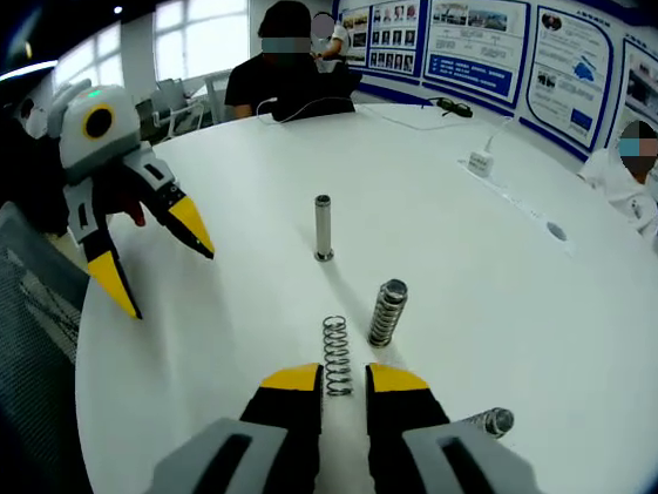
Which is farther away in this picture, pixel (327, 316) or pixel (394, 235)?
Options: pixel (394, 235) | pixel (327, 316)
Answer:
pixel (394, 235)
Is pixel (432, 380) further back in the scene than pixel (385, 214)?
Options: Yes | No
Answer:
No
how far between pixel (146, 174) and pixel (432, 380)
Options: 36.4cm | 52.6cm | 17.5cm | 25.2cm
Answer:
25.2cm
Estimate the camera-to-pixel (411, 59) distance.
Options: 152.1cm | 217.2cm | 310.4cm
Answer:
217.2cm
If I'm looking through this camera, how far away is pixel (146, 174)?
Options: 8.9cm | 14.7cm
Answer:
14.7cm
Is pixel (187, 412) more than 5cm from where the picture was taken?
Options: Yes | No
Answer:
Yes
